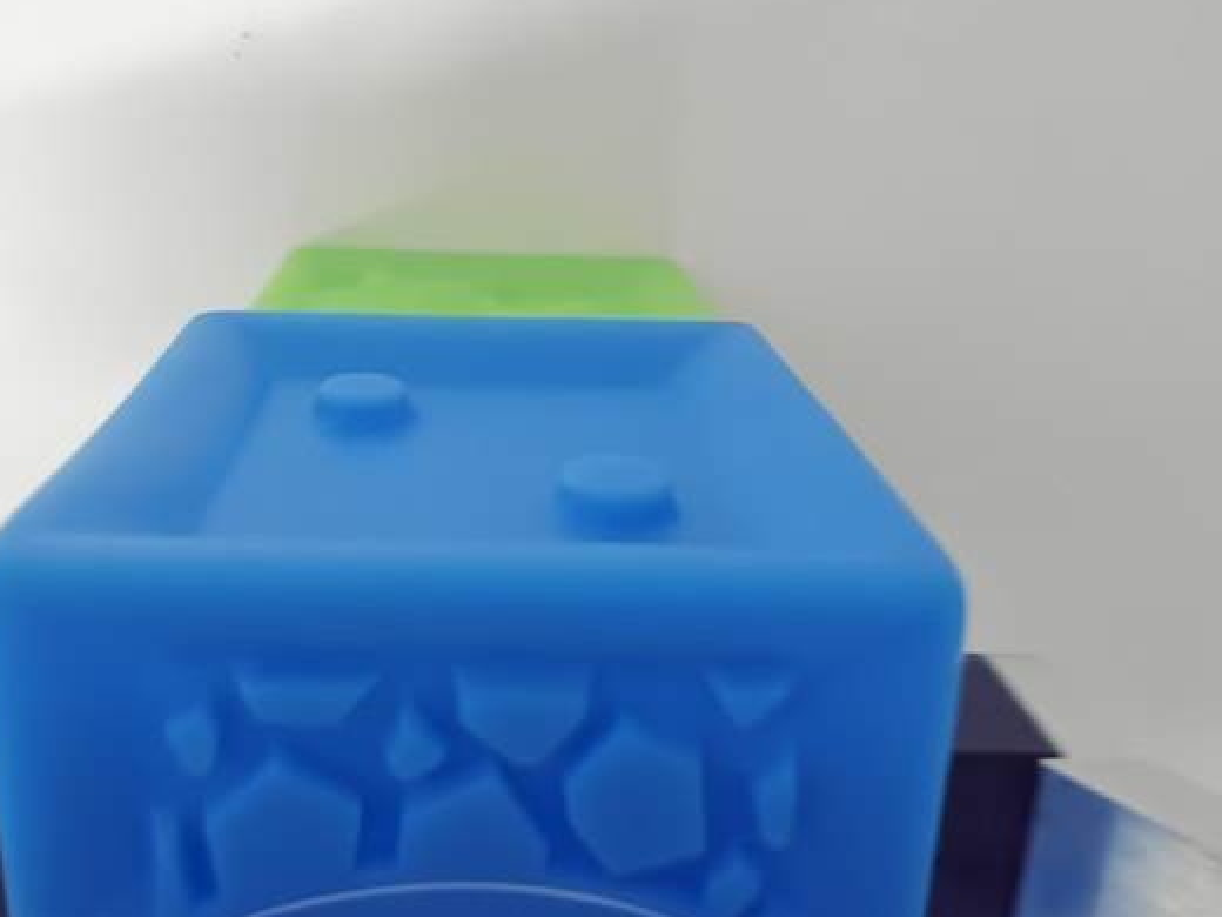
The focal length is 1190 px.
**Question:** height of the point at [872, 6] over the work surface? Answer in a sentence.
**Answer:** It's 0.0 cm up.

